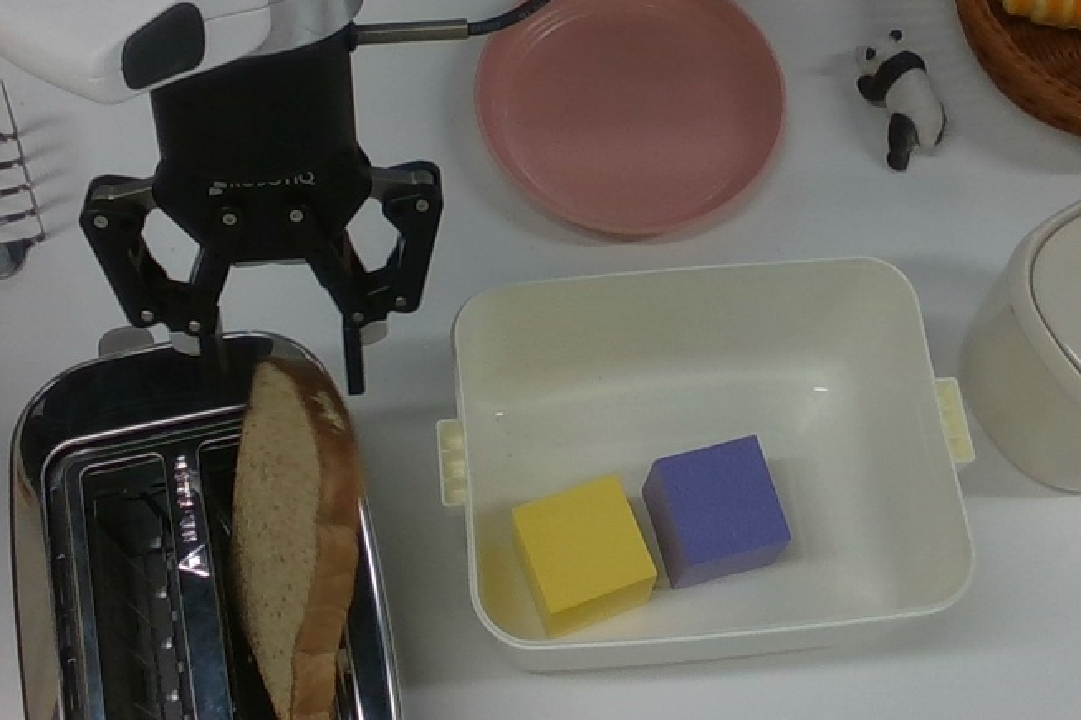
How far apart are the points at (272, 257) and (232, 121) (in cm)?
8.1
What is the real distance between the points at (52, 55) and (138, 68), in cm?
2.7
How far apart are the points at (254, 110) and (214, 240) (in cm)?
7.2
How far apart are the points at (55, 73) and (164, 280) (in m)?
0.157
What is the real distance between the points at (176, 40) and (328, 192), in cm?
11.2
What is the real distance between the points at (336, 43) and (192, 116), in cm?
5.8
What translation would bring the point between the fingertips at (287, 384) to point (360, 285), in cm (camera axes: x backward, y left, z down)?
2.4, -3.4, -4.3
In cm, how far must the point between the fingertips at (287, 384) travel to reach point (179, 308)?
6.2
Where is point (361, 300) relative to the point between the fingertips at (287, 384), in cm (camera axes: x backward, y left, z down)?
3.7, -3.7, -3.8
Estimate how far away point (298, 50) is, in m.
0.529
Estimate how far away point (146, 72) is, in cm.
47.1
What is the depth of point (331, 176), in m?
0.568
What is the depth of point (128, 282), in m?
0.586
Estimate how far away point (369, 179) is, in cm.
57.6
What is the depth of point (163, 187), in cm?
56.5
